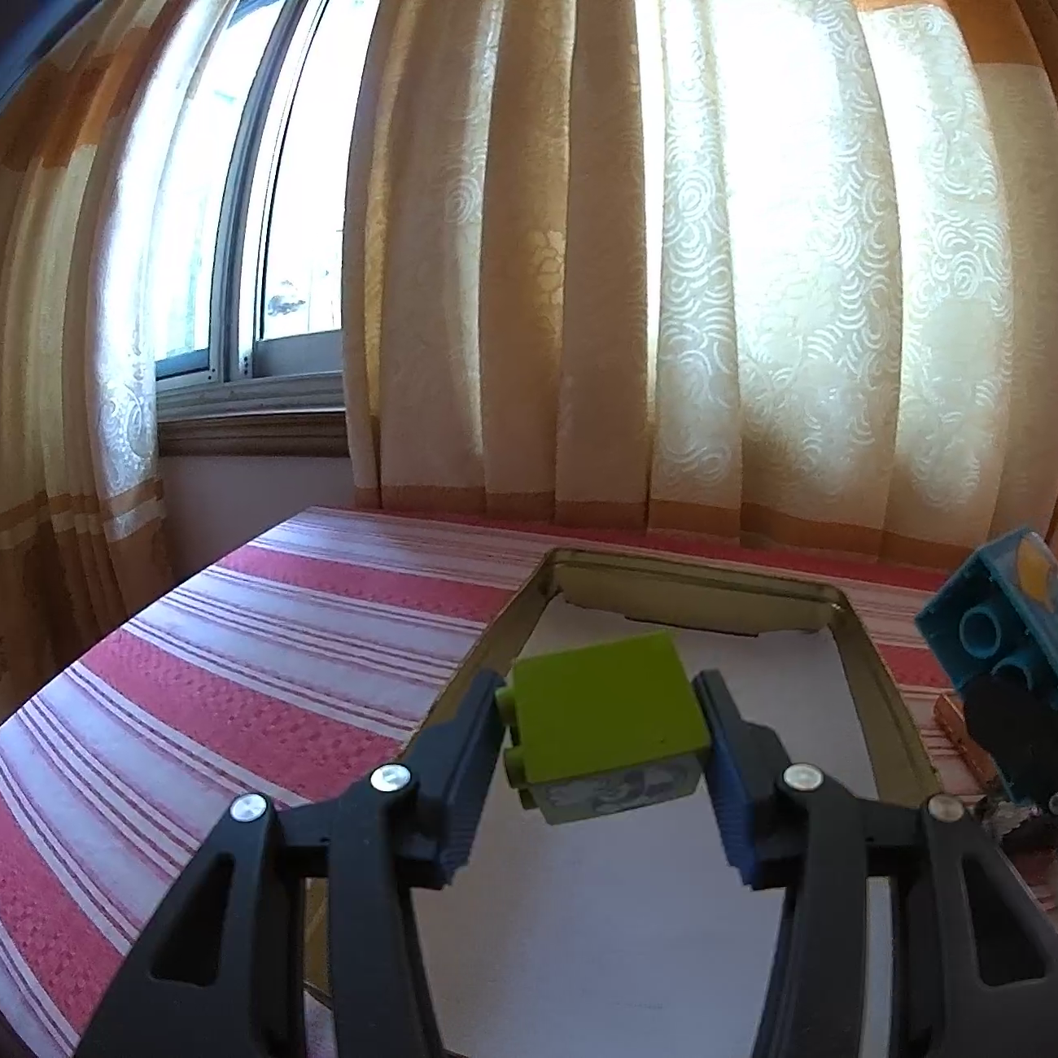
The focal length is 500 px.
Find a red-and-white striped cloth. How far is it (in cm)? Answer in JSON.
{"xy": [229, 676], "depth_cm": 23.6}
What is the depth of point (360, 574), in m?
0.375
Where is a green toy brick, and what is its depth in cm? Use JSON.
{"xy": [608, 717], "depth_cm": 9.9}
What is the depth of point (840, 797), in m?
0.070
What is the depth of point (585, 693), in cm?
10.3
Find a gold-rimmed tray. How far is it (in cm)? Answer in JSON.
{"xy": [880, 692], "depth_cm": 21.4}
